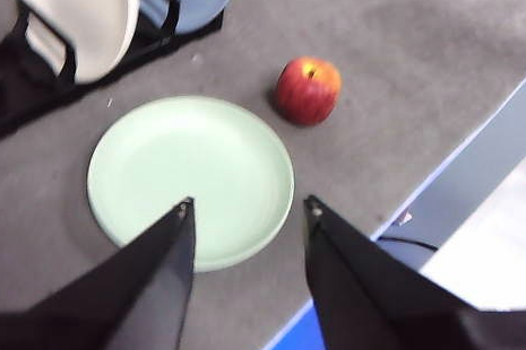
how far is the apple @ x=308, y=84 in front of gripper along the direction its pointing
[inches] To be level with the apple @ x=308, y=84, the gripper must still advance 16.3 in.
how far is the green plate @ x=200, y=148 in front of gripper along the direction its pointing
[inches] To be level with the green plate @ x=200, y=148, the gripper must still advance 15.0 in.
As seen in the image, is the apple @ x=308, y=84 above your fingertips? Yes.
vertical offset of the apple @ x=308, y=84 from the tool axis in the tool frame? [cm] The up/down offset of the apple @ x=308, y=84 from the tool axis, in the end effector's frame, is 9.6 cm down.
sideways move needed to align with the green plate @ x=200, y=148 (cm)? The lateral move that lines the hand up with the green plate @ x=200, y=148 is 5.3 cm left.
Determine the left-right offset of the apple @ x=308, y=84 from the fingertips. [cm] The side offset from the fingertips to the apple @ x=308, y=84 works out to 6.2 cm right.
